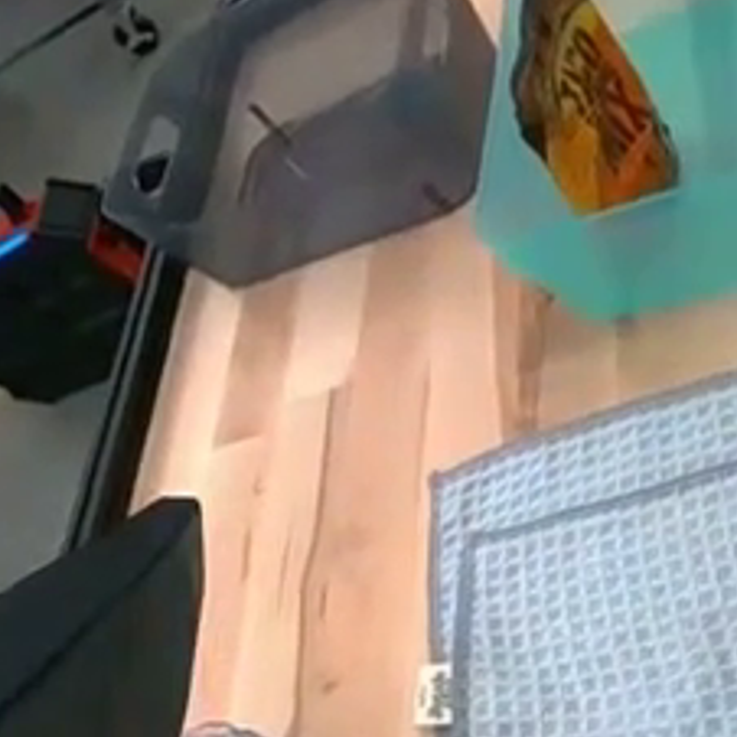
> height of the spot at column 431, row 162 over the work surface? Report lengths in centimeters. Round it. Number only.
3
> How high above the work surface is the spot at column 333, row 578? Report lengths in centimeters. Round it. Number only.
0
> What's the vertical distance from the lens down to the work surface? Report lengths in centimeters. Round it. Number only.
32
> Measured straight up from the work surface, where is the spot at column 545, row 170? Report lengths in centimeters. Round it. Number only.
6
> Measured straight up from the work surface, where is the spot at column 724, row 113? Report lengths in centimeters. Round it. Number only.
0
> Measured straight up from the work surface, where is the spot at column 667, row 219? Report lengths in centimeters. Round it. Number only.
5
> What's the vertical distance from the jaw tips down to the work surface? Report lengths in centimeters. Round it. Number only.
23
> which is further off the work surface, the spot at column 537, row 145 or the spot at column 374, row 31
spot at column 537, row 145
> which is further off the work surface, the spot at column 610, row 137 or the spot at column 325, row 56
spot at column 610, row 137
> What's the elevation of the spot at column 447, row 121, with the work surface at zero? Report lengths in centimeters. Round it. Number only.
4
